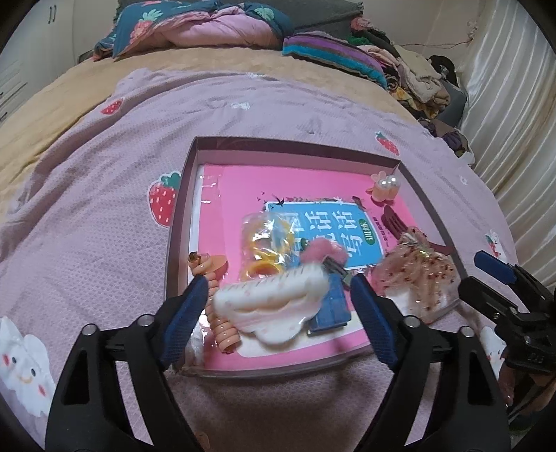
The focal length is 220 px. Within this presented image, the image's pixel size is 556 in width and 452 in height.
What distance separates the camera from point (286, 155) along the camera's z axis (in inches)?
10.21

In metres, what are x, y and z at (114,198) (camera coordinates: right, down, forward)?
(-0.175, -0.029, 0.183)

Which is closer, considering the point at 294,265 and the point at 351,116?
the point at 294,265

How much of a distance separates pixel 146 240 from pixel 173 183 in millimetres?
73

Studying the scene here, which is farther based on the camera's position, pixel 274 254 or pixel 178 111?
pixel 178 111

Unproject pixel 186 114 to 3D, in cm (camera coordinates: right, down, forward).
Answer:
(-14.6, -17.6, 29.1)

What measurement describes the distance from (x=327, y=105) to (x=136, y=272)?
0.487 meters

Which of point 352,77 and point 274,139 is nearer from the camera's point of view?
point 274,139

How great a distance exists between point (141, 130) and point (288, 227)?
250 mm

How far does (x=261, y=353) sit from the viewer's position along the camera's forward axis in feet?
0.455

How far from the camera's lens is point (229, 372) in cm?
10.1

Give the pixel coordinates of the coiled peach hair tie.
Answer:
[225,329]

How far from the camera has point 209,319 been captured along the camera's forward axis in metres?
0.137

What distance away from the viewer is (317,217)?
8.91 inches

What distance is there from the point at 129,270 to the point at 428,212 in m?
0.356

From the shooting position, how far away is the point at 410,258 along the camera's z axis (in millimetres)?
171

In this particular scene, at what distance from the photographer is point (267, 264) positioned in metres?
0.169

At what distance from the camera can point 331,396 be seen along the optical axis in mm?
129

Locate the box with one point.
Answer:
[296, 144]
